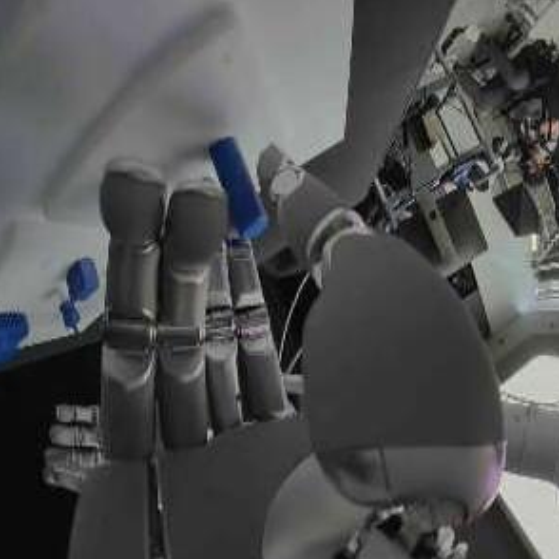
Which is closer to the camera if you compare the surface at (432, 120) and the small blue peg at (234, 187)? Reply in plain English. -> I'd say the small blue peg at (234, 187).
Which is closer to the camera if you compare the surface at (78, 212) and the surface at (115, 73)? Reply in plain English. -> I'd say the surface at (115, 73).
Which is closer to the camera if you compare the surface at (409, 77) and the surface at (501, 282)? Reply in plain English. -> I'd say the surface at (409, 77).
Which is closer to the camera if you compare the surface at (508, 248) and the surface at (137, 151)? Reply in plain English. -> I'd say the surface at (137, 151).
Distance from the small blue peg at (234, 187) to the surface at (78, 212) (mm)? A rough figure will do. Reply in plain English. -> The distance is about 85 mm.
